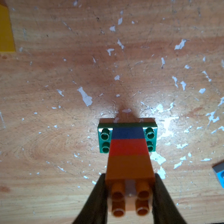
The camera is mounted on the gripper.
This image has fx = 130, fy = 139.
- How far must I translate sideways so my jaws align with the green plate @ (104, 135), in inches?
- Left: 1.0 inches
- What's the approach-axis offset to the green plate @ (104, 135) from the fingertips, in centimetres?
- 4.8 centimetres
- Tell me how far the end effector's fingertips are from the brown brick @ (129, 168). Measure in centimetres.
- 1.6 centimetres
